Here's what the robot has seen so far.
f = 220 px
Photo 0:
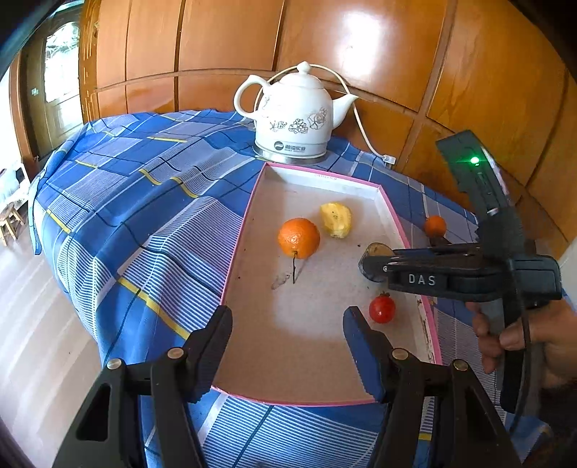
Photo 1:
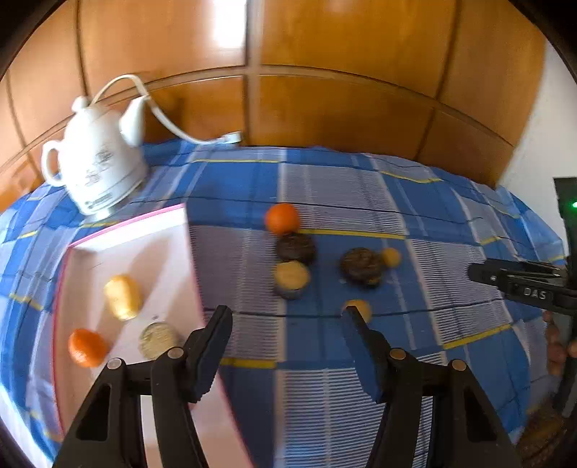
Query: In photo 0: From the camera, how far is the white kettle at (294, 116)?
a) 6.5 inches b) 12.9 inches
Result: b
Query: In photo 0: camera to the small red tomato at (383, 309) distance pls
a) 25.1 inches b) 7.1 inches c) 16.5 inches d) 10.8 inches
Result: b
